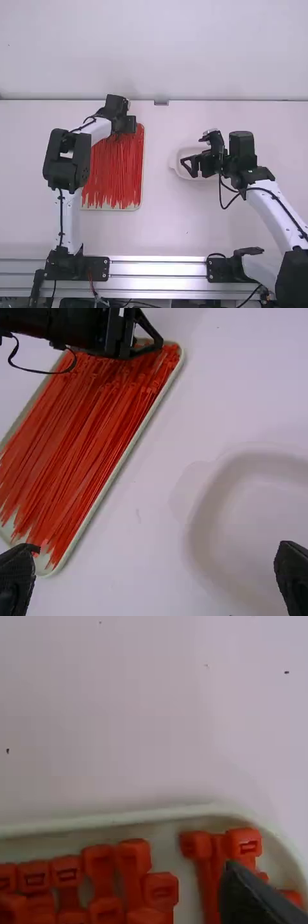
tool-frame planar fingertip move to the flat pale rounded-corner tray at (77, 823): 0.008 meters to the left, 0.007 meters up
the flat pale rounded-corner tray at (77, 823) depth value: 0.106 meters
